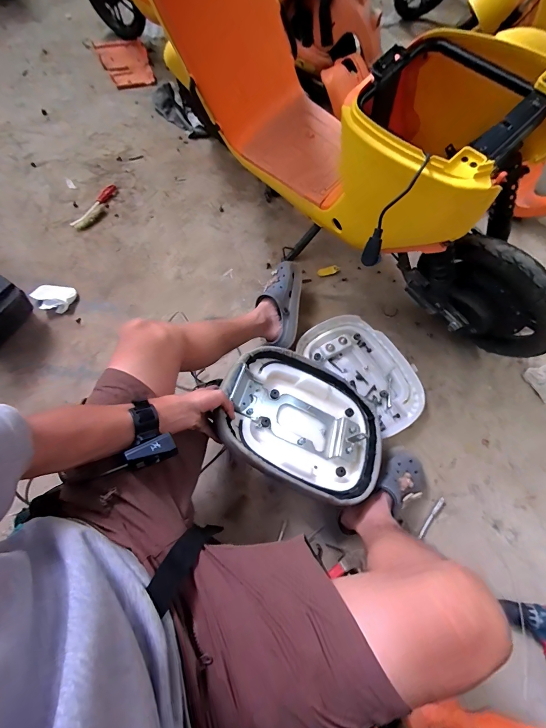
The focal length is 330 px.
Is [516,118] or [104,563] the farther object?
[516,118]

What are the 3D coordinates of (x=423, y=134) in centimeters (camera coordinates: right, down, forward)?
(35.0, -53.3, 76.1)

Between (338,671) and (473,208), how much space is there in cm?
64.2

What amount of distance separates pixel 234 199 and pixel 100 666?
1.25 meters

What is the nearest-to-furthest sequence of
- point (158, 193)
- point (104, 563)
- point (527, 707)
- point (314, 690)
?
point (314, 690)
point (104, 563)
point (527, 707)
point (158, 193)

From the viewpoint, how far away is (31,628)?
0.27 metres

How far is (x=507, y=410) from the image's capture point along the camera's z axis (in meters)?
0.91

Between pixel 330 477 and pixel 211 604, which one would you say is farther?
pixel 330 477

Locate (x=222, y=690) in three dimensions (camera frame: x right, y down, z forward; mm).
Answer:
(-53, 342, 351)

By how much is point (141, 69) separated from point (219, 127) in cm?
74.0

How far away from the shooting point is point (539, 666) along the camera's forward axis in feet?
2.20

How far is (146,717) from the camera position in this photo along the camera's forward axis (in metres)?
0.27

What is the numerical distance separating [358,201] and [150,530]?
813 mm

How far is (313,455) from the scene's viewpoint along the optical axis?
681 millimetres

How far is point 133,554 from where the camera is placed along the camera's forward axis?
1.285 ft

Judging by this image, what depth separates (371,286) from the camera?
3.491 feet

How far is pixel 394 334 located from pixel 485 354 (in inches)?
10.86

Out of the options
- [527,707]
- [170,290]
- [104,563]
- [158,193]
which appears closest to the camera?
[104,563]

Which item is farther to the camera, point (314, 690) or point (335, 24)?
point (335, 24)

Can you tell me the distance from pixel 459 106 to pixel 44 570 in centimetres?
107.1

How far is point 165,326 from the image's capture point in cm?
62.7

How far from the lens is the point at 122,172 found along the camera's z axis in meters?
1.15

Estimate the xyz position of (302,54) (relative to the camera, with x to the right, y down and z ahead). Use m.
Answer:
(0.111, -1.182, 1.251)
